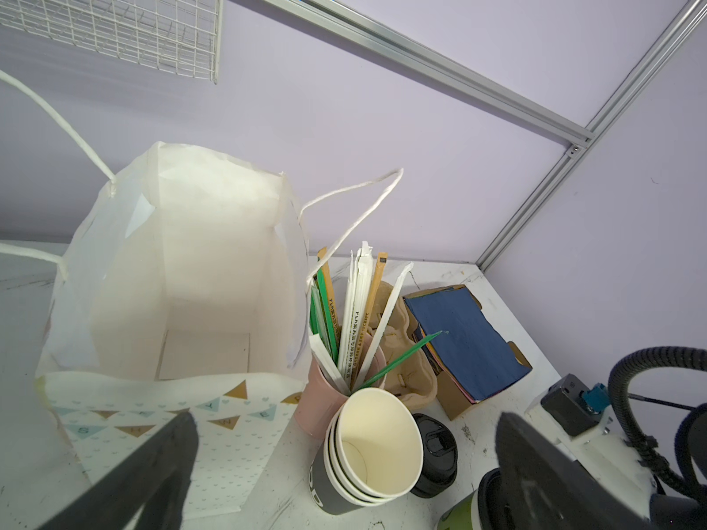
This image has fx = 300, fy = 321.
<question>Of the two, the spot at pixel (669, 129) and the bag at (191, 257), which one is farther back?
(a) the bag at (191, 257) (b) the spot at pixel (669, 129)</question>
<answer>(b) the spot at pixel (669, 129)</answer>
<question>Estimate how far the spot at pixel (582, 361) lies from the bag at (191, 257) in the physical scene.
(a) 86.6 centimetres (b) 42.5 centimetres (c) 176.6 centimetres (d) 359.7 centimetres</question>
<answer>(a) 86.6 centimetres</answer>
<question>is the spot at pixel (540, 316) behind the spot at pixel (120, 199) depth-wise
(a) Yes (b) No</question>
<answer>(a) Yes</answer>
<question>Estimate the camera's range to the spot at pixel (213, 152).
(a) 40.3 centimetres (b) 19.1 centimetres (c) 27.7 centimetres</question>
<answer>(c) 27.7 centimetres</answer>
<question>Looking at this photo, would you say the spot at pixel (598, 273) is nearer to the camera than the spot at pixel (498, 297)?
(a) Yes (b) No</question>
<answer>(a) Yes</answer>
